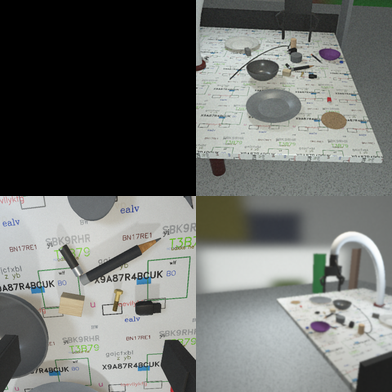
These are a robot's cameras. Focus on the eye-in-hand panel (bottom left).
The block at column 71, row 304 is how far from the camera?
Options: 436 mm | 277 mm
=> 277 mm
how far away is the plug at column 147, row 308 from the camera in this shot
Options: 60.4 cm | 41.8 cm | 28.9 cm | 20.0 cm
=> 28.9 cm
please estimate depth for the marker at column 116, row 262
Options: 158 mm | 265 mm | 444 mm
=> 265 mm
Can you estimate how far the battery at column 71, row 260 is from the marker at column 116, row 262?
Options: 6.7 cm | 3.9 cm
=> 6.7 cm
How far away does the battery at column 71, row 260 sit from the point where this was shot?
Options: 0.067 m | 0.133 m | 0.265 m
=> 0.265 m
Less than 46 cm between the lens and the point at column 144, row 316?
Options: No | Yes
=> Yes
